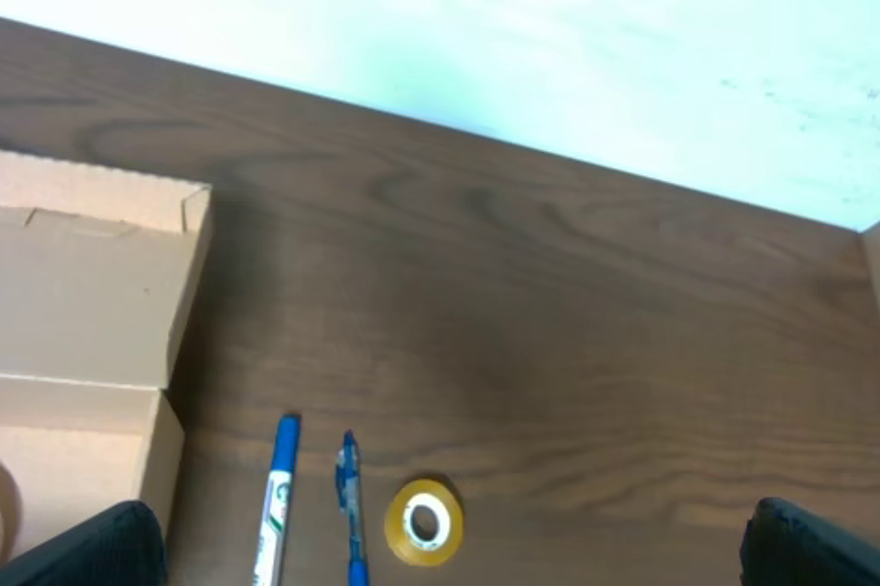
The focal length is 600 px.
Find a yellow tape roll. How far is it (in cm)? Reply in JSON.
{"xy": [426, 492], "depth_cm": 43.0}
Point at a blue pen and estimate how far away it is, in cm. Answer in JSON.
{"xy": [348, 481], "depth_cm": 43.0}
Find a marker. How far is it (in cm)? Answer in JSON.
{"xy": [274, 524], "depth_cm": 39.8}
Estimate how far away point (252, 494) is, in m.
0.41
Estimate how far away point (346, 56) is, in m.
0.53
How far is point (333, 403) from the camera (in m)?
0.45
